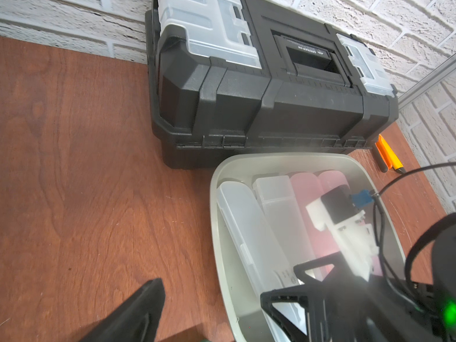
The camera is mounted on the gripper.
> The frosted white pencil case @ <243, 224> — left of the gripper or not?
yep
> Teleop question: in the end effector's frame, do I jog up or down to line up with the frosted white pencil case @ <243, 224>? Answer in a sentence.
For pointing at the frosted white pencil case @ <243, 224>, the required vertical shift in gripper coordinates is down.
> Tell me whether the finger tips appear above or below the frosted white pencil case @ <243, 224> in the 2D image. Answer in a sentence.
In the 2D image, the finger tips are below the frosted white pencil case @ <243, 224>.
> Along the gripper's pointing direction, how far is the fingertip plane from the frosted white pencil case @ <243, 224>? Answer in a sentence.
For the fingertips to be even with the frosted white pencil case @ <243, 224>, the arm must advance 17.1 centimetres.
